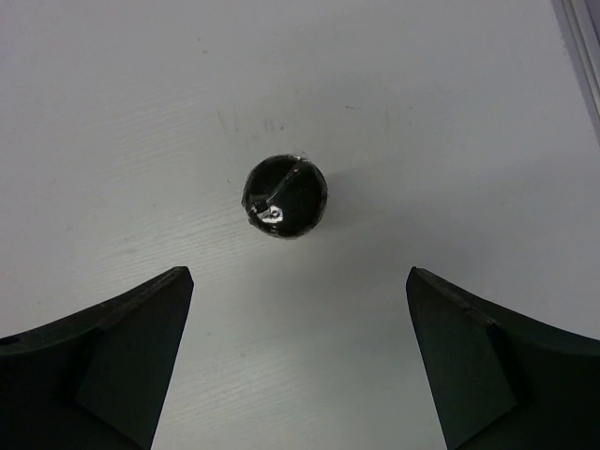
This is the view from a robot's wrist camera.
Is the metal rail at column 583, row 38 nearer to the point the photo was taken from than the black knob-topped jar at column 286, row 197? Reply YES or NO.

NO

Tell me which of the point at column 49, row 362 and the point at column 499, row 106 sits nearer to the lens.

the point at column 49, row 362

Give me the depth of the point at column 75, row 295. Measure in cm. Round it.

28 centimeters

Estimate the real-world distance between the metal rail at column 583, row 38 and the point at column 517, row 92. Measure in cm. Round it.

7 centimeters

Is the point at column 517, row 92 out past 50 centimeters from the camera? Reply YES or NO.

NO

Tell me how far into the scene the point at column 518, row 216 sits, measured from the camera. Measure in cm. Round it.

28 centimeters

